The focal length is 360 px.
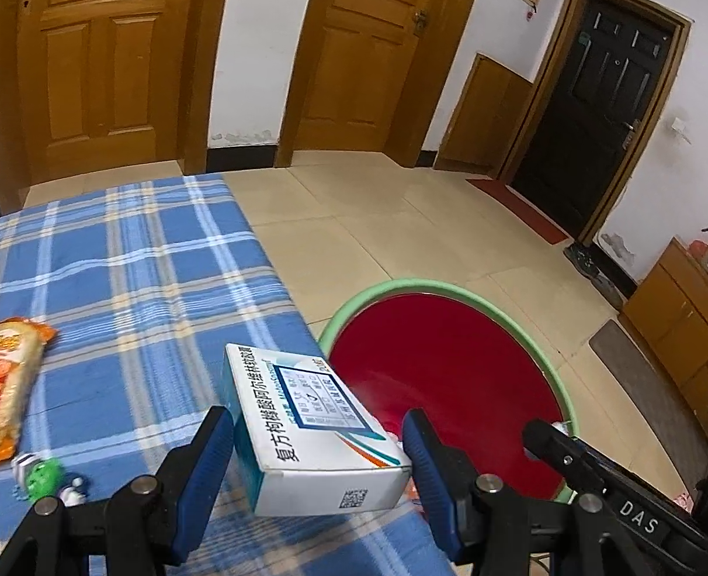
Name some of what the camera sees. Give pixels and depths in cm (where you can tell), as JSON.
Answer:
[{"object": "orange snack packet", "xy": [2, 386]}, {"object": "blue plaid table", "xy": [139, 286], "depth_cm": 22.2}, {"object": "small green toy", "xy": [43, 476], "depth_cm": 10.1}]

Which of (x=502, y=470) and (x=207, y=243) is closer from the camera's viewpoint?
(x=207, y=243)

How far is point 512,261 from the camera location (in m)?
1.675

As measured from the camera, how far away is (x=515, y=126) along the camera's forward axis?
7.915 ft

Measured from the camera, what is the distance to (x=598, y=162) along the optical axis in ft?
6.592

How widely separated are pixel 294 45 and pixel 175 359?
1.564m

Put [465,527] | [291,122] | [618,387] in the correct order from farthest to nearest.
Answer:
[291,122], [618,387], [465,527]

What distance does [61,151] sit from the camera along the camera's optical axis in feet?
3.738

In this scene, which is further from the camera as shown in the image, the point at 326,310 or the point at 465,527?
the point at 326,310

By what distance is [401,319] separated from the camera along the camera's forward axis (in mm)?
345

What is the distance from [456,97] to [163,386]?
2340mm

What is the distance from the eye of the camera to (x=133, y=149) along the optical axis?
1.373 metres

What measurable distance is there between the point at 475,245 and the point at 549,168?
1367mm

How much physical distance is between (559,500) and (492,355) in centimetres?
17.9

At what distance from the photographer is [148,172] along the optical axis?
1.403 meters

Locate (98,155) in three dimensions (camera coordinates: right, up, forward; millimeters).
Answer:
(-1155, 654, 1276)

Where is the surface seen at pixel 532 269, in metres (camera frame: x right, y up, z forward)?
(0.918, 0.112, 1.689)

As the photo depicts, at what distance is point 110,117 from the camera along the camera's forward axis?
1206 millimetres
